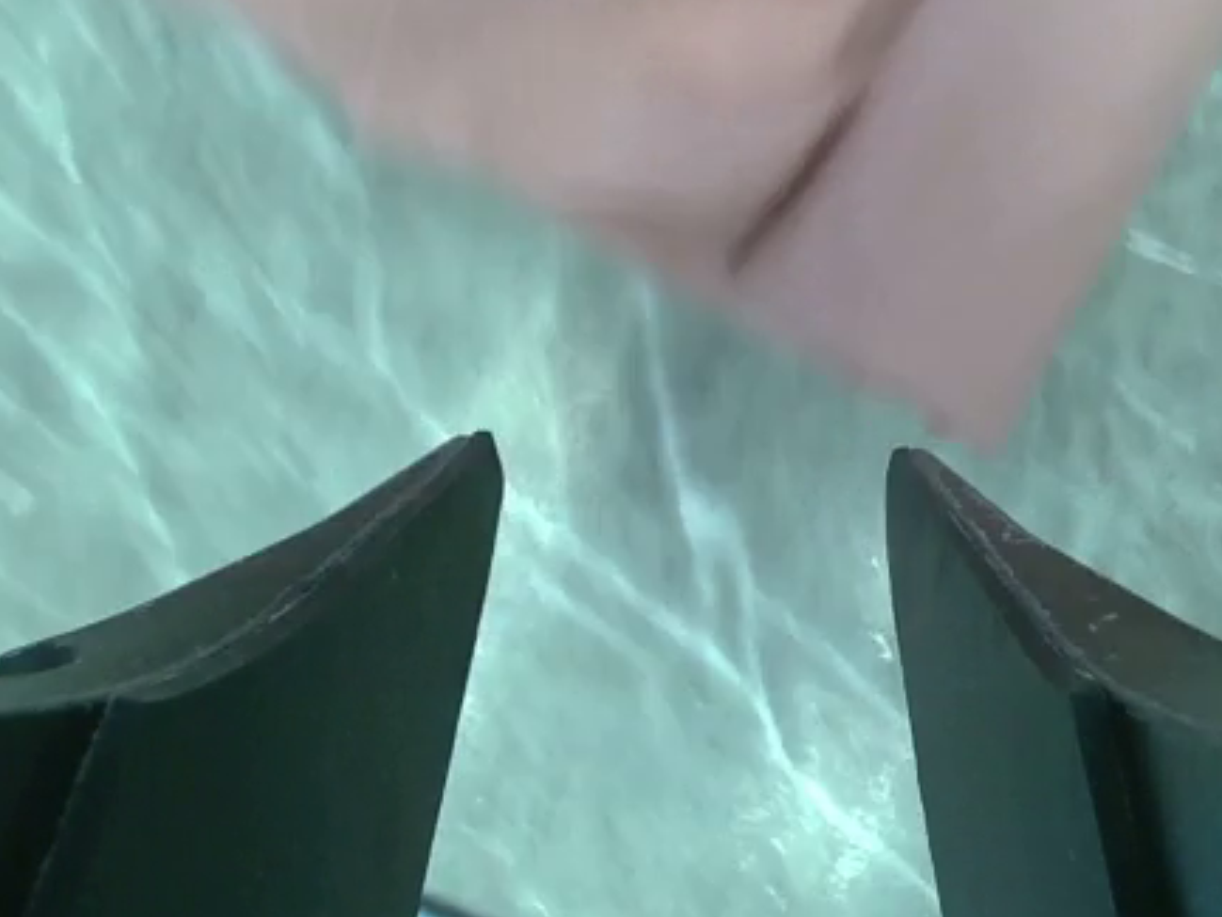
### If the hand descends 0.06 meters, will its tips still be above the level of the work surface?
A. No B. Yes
B

